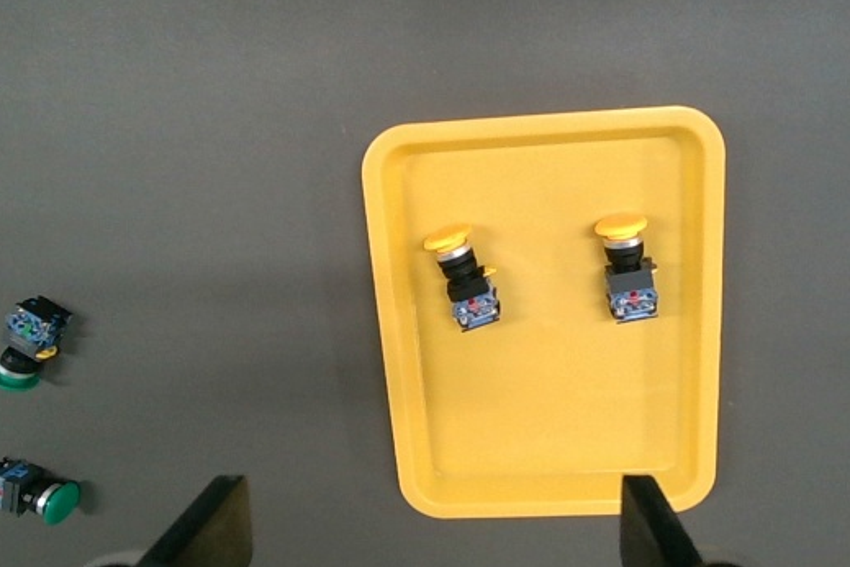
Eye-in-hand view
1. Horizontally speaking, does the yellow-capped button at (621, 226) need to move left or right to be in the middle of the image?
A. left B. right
A.
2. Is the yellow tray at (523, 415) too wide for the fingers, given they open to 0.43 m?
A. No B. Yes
A.
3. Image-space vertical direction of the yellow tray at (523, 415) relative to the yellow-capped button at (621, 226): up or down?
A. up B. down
B.
